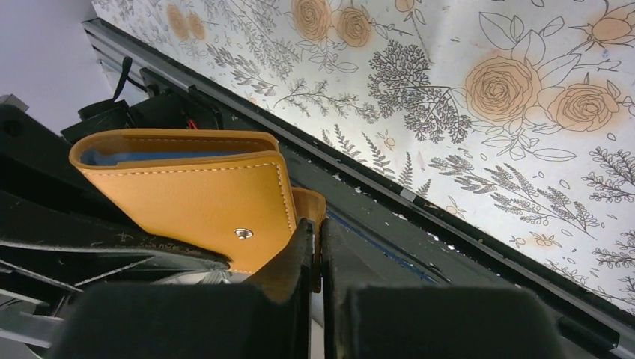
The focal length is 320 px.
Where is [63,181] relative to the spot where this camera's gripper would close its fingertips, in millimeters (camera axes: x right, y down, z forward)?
(-122, -19, 3)

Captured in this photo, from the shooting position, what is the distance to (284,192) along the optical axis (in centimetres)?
12.4

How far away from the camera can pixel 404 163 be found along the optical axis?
26.5 cm

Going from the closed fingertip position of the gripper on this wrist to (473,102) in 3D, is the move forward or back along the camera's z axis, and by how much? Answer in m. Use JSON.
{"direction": "forward", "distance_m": 0.052}

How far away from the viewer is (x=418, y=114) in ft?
0.76

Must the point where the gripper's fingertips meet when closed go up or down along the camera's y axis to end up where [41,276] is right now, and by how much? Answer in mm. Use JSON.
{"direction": "down", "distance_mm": 25}

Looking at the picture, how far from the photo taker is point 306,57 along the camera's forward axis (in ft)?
0.90

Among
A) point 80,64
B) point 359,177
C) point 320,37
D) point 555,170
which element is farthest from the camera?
point 80,64

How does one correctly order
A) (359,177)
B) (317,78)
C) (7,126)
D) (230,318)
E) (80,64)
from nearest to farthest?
(230,318) → (7,126) → (317,78) → (359,177) → (80,64)

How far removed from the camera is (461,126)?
21.5cm

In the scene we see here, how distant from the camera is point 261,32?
0.29m

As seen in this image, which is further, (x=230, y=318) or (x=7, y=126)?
(x=7, y=126)

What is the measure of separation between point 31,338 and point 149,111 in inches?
18.77

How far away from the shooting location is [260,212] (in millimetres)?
134

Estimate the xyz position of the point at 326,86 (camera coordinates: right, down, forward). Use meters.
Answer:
(0.005, -0.083, 0.277)

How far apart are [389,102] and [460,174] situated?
75mm

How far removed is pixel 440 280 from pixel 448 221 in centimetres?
7.3

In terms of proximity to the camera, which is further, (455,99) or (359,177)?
(359,177)

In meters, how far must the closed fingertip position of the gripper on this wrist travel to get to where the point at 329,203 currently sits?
0.22

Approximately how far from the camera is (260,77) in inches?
13.01

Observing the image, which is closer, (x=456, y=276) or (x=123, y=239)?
(x=123, y=239)

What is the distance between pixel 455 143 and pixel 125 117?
391 mm

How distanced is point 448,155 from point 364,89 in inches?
3.18

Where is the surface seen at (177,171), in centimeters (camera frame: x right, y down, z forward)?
(-4.9, -0.4, 11.2)

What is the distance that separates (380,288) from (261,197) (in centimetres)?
9.6

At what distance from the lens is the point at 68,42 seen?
23.30 inches

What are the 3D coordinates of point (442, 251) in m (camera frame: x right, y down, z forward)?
(0.110, 0.061, 0.289)
